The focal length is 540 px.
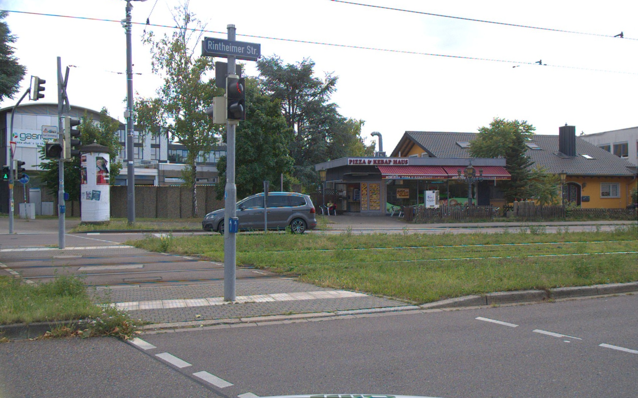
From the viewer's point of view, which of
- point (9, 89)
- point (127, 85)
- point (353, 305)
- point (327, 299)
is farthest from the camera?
point (9, 89)

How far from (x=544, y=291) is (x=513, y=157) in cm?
3350

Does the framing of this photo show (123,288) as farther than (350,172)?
No

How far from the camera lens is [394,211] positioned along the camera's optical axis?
125ft

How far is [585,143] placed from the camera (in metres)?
53.2

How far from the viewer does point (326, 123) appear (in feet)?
202

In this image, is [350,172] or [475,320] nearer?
[475,320]

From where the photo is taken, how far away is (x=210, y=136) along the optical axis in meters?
34.4

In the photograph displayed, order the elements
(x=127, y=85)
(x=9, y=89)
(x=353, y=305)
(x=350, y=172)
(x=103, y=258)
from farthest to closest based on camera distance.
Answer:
1. (x=9, y=89)
2. (x=350, y=172)
3. (x=127, y=85)
4. (x=103, y=258)
5. (x=353, y=305)

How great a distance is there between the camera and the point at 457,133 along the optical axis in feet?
169

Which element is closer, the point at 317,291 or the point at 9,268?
the point at 317,291

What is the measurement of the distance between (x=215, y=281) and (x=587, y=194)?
4355cm

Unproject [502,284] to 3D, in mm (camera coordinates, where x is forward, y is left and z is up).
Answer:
(8005, -2664, -1256)

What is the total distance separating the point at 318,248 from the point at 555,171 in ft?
112

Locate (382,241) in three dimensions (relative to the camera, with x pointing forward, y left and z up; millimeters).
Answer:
(16642, -1805, -1366)

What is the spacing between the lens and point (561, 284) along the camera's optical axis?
8115mm

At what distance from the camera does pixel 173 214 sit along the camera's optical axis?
39693mm

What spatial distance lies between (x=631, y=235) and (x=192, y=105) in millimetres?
26204

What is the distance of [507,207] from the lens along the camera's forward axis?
3885 centimetres

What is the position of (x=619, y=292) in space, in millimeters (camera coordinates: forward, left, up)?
(8213, -4522, -1412)

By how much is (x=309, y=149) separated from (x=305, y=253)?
173 feet

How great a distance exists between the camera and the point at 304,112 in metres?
67.0

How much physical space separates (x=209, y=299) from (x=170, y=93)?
101 ft
